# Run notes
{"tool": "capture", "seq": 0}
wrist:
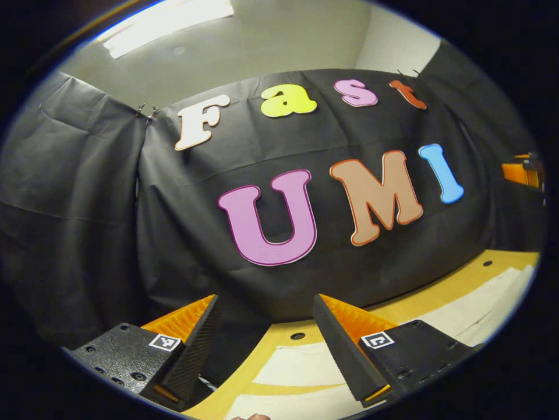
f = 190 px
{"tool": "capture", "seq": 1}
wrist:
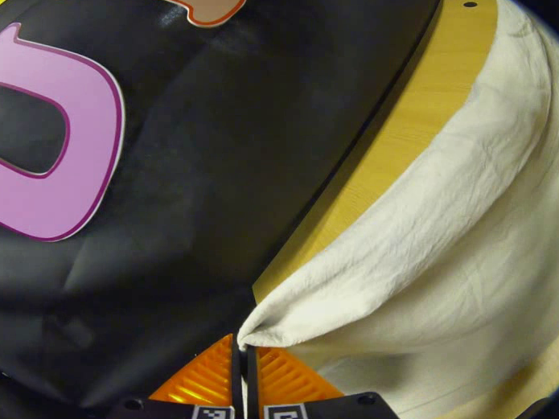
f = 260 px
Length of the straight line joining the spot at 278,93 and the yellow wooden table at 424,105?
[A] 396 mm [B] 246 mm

B

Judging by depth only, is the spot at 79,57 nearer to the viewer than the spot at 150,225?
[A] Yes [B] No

A

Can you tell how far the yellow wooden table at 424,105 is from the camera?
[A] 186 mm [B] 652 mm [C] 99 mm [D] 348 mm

D

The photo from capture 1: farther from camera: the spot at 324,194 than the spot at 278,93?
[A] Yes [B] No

A

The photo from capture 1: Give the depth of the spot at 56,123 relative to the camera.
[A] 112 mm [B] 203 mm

B

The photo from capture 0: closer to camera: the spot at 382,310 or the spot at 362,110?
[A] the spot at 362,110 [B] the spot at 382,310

B

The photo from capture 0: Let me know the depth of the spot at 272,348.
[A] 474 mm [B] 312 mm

A

